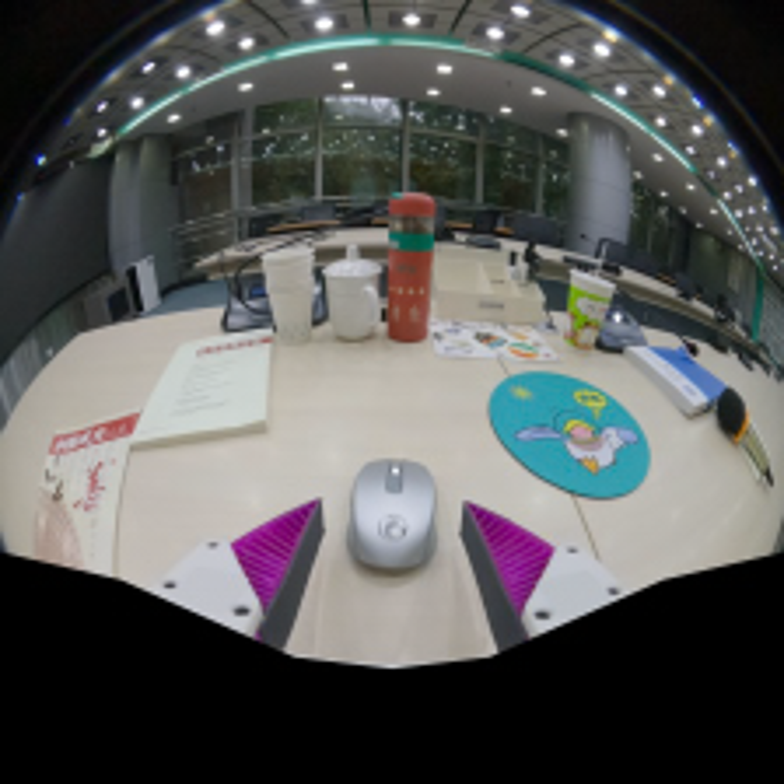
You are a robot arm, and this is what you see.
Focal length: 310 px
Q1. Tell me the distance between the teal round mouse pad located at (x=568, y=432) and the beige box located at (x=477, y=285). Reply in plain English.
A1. About 0.363 m apart.

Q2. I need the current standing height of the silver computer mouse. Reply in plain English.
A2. I'd say 0.033 m.

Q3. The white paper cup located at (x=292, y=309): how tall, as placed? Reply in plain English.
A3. I'd say 0.084 m.

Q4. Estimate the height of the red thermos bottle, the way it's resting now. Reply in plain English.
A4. I'd say 0.212 m.

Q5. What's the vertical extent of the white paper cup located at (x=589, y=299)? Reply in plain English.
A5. Its top is 0.131 m up.

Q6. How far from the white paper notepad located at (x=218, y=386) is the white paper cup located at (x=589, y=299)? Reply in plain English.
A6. Close to 0.562 m.

